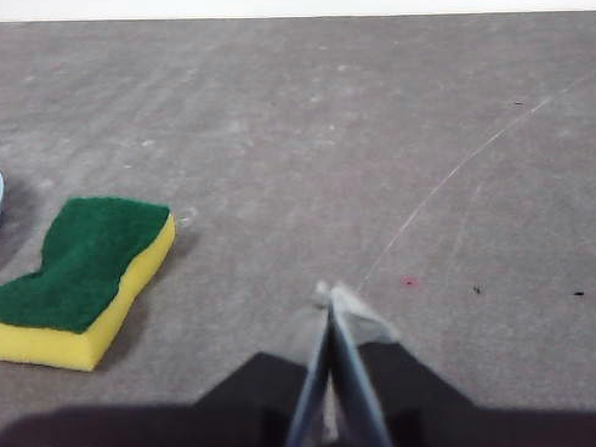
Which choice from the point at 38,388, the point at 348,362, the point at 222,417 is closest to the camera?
the point at 222,417

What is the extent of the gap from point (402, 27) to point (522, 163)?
1.155 feet

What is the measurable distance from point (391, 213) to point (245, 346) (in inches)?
5.42

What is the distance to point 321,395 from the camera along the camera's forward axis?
0.380 feet

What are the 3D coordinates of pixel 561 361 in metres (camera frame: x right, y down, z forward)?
(0.125, 0.065, 0.257)

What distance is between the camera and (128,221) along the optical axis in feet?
1.051

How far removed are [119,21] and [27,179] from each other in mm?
433

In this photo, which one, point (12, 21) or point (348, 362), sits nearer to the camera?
point (348, 362)

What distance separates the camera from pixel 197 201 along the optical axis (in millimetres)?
394

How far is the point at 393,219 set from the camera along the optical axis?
1.174 feet

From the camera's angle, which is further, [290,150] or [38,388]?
[290,150]

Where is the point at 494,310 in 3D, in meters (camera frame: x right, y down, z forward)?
(0.104, 0.046, 0.286)

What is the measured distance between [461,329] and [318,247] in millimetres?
103

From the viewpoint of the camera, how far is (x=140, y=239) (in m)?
0.315

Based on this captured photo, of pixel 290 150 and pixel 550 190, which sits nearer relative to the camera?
pixel 550 190

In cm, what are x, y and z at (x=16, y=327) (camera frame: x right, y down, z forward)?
(-13.1, 4.8, 26.9)

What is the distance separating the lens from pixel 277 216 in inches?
14.60

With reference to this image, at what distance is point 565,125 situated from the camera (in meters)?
0.437

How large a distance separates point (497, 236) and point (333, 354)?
0.815 ft

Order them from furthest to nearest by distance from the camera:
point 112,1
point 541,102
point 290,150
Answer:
point 112,1, point 541,102, point 290,150

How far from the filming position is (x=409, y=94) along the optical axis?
1.686ft

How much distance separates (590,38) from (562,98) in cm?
18.4

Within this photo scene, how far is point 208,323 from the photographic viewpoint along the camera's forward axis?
0.981 feet
